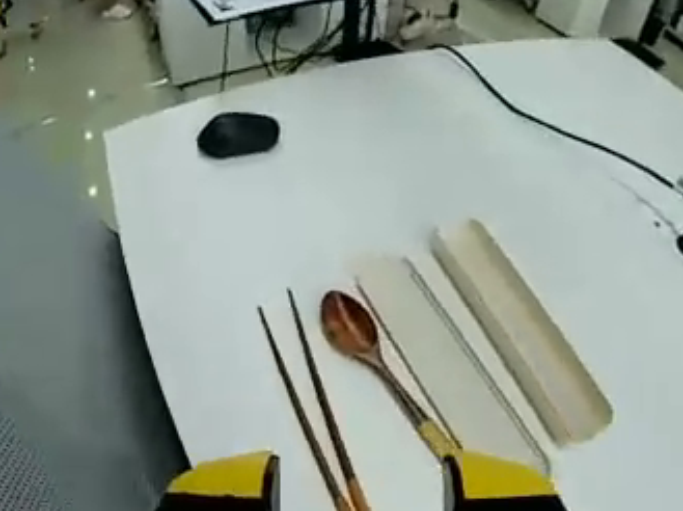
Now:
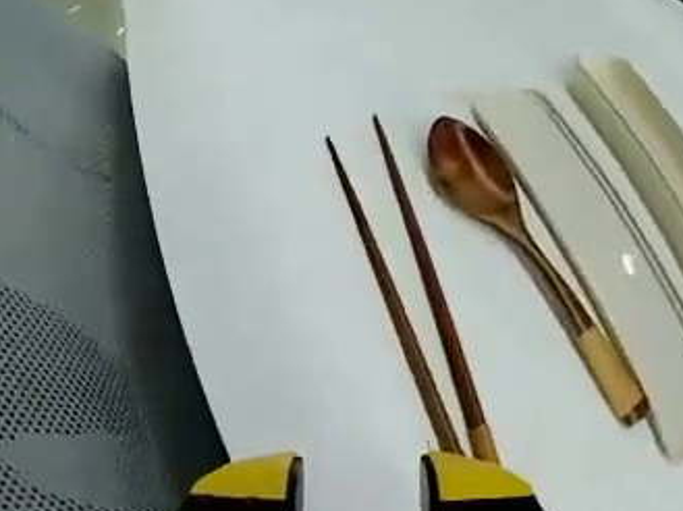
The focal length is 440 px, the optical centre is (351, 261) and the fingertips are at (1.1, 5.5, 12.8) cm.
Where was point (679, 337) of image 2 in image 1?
[503, 420]
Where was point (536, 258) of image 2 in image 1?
[390, 379]
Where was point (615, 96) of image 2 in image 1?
[462, 254]
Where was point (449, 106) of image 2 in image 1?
[340, 277]
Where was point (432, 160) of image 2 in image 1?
[323, 320]
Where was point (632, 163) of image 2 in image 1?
[471, 301]
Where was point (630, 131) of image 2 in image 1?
[469, 280]
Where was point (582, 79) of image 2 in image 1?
[439, 245]
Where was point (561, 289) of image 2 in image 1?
[406, 398]
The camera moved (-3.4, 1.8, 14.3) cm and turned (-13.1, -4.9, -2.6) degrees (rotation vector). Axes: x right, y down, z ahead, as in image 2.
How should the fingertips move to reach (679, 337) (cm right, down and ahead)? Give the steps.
In image 1: (503, 420)
Lens distortion: too large to triangulate
Estimated depth ~ 19.1 cm
Right of the camera ~ 18.1 cm
Down from the camera ~ 4.2 cm
Offset = (right, down, depth) - fingertips = (18.1, 4.2, 19.1) - (1.1, 5.5, 12.8) = (17.0, -1.3, 6.3) cm
Would the fingertips close on that exact spot? no
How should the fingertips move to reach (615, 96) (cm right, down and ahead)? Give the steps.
In image 1: (462, 254)
Lens distortion: too large to triangulate
Estimated depth ~ 24.8 cm
Right of the camera ~ 18.1 cm
Down from the camera ~ -11.3 cm
Offset = (right, down, depth) - fingertips = (18.1, -11.3, 24.8) - (1.1, 5.5, 12.8) = (17.0, -16.8, 12.0) cm
Would the fingertips close on that exact spot? no
